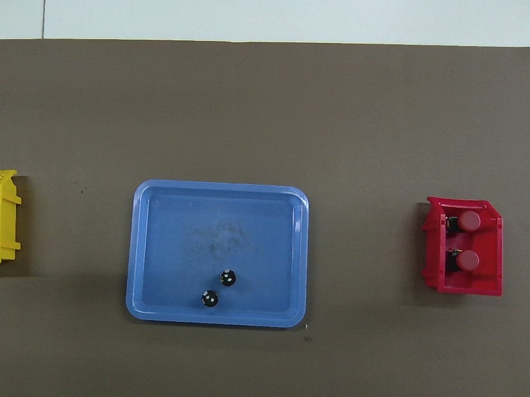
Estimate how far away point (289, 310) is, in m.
0.830
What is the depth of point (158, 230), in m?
0.855
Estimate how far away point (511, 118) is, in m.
0.881
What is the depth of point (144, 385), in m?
0.821
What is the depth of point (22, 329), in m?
0.831
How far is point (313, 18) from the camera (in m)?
0.909
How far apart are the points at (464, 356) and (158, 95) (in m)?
0.779
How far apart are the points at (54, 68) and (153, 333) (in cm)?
56.6
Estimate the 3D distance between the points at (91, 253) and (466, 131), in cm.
78.1
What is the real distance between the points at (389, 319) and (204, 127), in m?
0.521
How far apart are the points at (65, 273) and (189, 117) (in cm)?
39.3
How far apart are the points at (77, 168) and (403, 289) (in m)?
0.679
